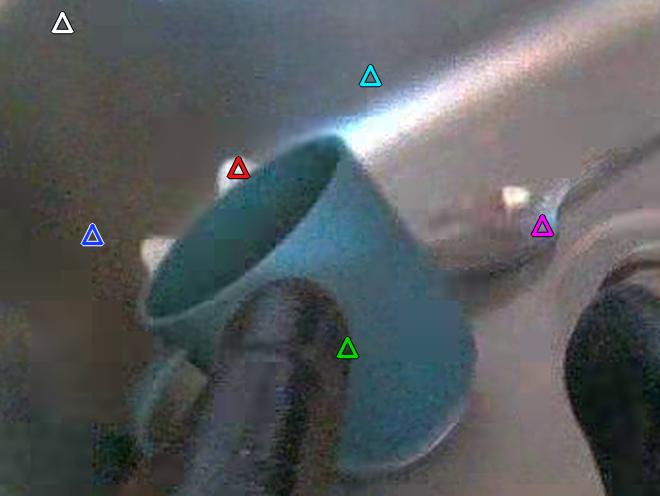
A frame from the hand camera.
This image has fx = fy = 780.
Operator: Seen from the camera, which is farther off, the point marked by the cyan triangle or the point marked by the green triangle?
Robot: the point marked by the cyan triangle
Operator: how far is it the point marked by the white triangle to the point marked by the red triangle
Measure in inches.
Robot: approx. 3.6 inches
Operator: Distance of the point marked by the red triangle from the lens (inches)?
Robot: approx. 12.4 inches
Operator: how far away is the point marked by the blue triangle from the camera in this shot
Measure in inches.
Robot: approx. 9.9 inches
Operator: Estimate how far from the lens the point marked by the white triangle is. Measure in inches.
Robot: approx. 9.6 inches
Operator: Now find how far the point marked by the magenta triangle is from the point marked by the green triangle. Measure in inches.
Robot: approx. 9.2 inches
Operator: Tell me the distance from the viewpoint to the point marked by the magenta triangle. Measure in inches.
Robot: approx. 12.3 inches
